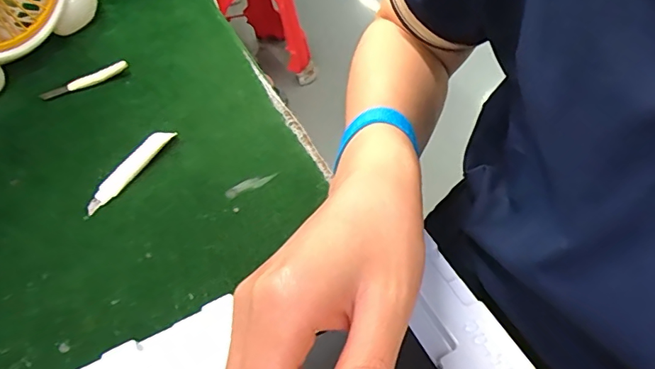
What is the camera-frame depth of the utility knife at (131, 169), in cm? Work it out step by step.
Edges: (87, 216), (171, 132)
Actual size parallel to the image plane ≈ 9.6 cm
Size in the image = √((171 − 87)² + (216 − 132)²) = 119 px
Focal length ≈ 490 px
Distance = focal length × actual size / size in the image = 490 × 9.6 / 119 = 39.5 cm
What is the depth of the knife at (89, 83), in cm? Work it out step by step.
Edges: (42, 100), (128, 64)
Actual size parallel to the image plane ≈ 9.2 cm
Size in the image = √((128 − 42)² + (100 − 64)²) = 93 px
Distance = focal length × actual size / size in the image = 490 × 9.2 / 93 = 48.5 cm
